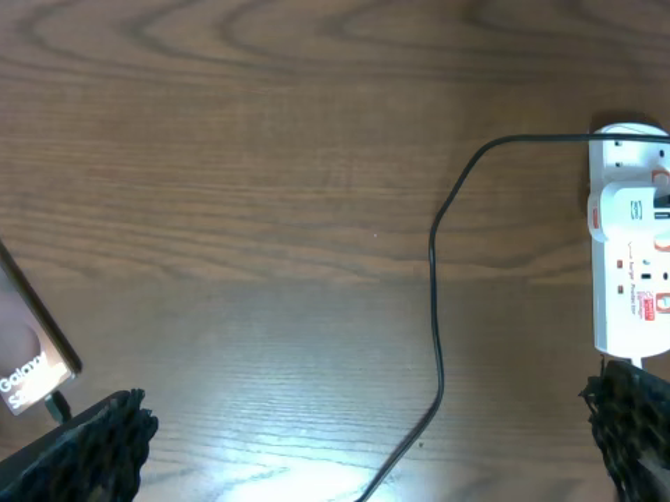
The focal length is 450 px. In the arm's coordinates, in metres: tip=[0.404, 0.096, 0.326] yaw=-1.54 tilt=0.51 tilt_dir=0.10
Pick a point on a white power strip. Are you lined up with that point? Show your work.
White power strip: at (634, 227)
Where the gripper would land: (368, 313)
Error right in the picture ≈ 0.215 m
Error up in the picture ≈ 0.074 m
Picture right, in the arm's axes = (cos(yaw), sin(yaw)) = (cos(-1.54), sin(-1.54)) = (0.031, -1.000)
Picture up, in the arm's axes = (-sin(yaw), cos(yaw)) = (1.000, 0.031)
Move = error right * picture right + error up * picture up = 0.215 * (0.031, -1.000) + 0.074 * (1.000, 0.031) = (0.081, -0.213) m
Target = tip + move = (0.404, 0.096) + (0.081, -0.213) = (0.485, -0.117) m
Distance to move = sqrt(0.081^2 + (-0.213)^2) = 0.228 m
Lined up (within 0.02 m)? 0.228 >= 0.02, so no
